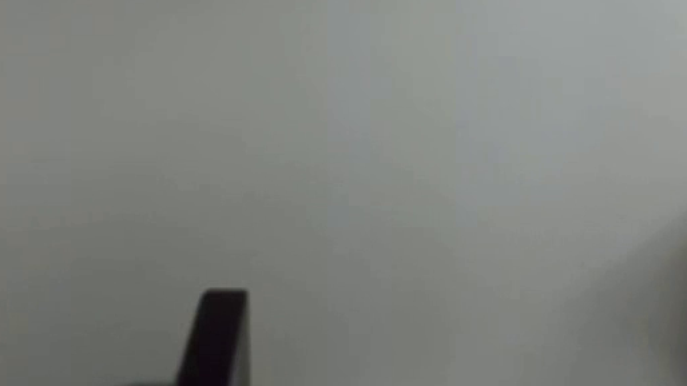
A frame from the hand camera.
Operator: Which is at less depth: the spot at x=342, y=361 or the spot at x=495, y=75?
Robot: the spot at x=495, y=75
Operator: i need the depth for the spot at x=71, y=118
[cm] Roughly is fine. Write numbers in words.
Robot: sixty-three centimetres
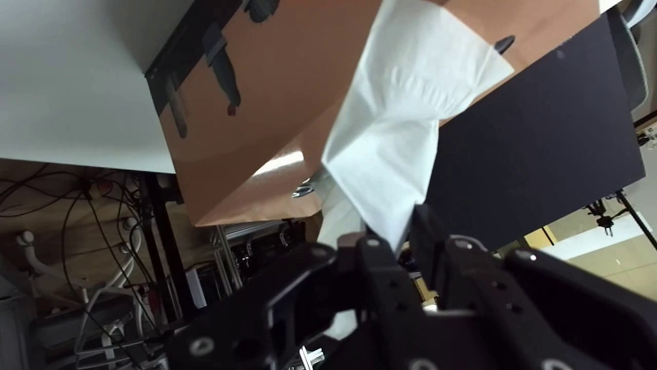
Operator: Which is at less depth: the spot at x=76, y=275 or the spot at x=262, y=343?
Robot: the spot at x=262, y=343
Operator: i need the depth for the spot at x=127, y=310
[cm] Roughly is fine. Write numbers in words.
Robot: one hundred ninety-three centimetres
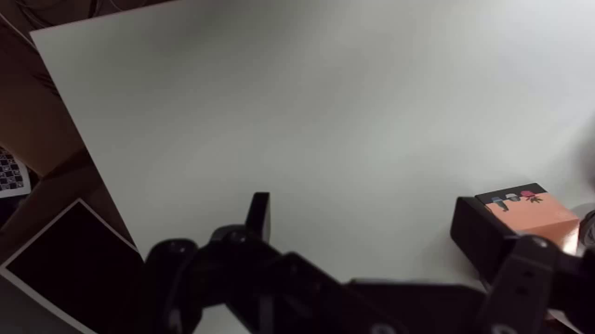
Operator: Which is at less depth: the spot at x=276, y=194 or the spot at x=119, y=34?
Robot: the spot at x=119, y=34
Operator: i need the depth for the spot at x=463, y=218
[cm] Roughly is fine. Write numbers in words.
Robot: fifteen centimetres
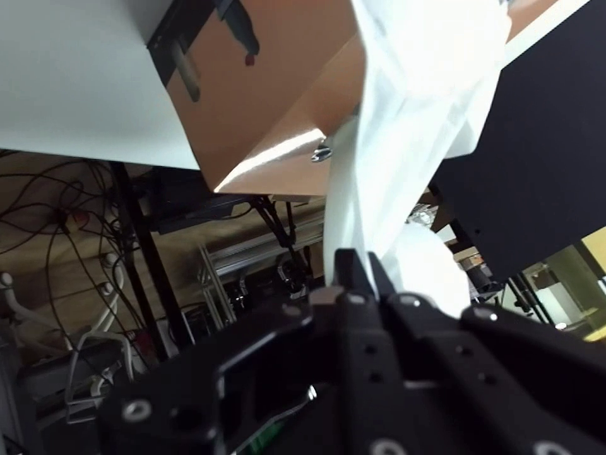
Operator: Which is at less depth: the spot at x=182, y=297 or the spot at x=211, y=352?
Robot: the spot at x=211, y=352
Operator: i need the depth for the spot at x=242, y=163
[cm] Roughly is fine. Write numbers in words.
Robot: twenty-seven centimetres
